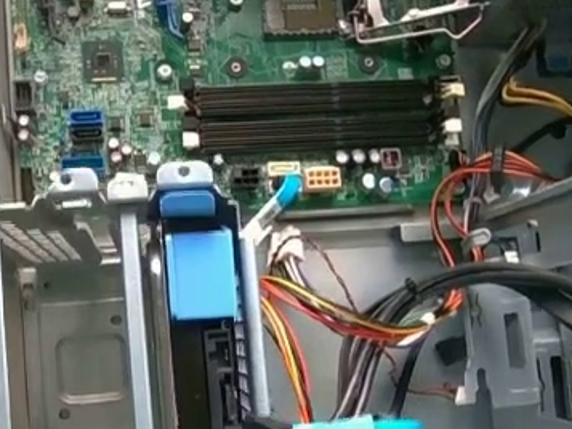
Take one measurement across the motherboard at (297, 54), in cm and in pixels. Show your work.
Physical size ≈ 24.3 cm
Edges: (13, 54), (452, 54)
Apparent size = 452 - 13 = 439 px
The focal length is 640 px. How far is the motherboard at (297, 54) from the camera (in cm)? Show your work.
Depth = focal length * physical size / apparent size = 640 * 24.3 / 439 = 35.4 cm
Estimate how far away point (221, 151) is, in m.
0.339
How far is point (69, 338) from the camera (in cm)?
34.4
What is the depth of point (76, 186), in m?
0.193
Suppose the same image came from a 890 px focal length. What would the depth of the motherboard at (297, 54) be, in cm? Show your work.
Depth = focal length * physical size / apparent size = 890 * 24.3 / 439 = 49.3 cm
